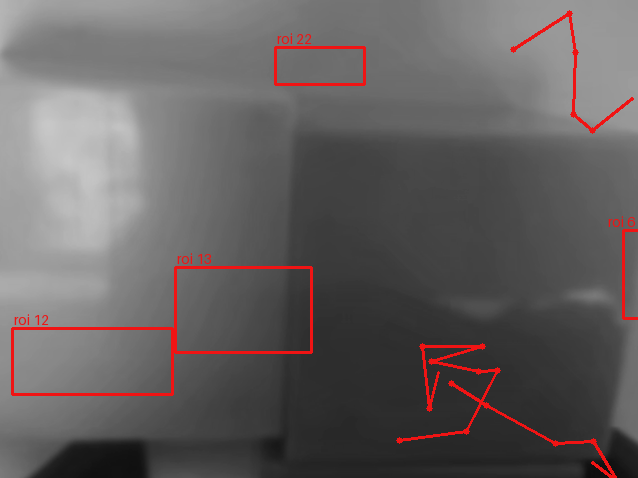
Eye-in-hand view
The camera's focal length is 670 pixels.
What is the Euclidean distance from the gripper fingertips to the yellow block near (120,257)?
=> 5.7 cm
